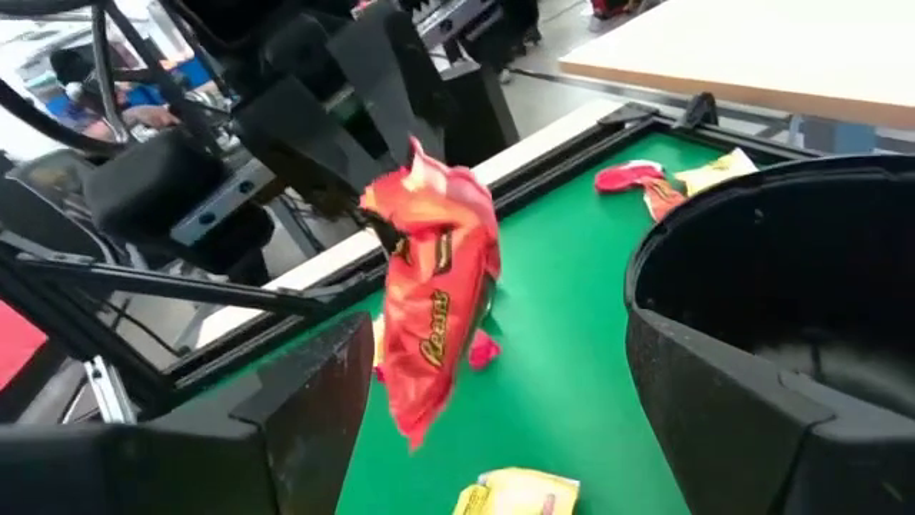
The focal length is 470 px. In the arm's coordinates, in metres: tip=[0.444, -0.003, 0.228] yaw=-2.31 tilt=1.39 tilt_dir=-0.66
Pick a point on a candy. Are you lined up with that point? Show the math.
Candy: at (432, 293)
Going straight down, the gripper lands: below the image
Offset right in the image ≈ -0.015 m
Offset up in the image ≈ 0.015 m
Image right, in the arm's axes = (cos(yaw), sin(yaw)) = (cos(-2.31), sin(-2.31)) = (-0.674, -0.739)
Image up, in the arm's axes = (-sin(yaw), cos(yaw)) = (0.739, -0.674)
Move = offset right × image right + offset up × image up = -0.015 × (-0.674, -0.739) + 0.015 × (0.739, -0.674) = (0.021, 0.001) m
New position = tip + move = (0.444, -0.003) + (0.021, 0.001) = (0.465, -0.002) m
Distance to move = √(0.021² + 0.001²) = 0.021 m
Lined up (within 0.02 m)? 0.021 ≥ 0.02, so no
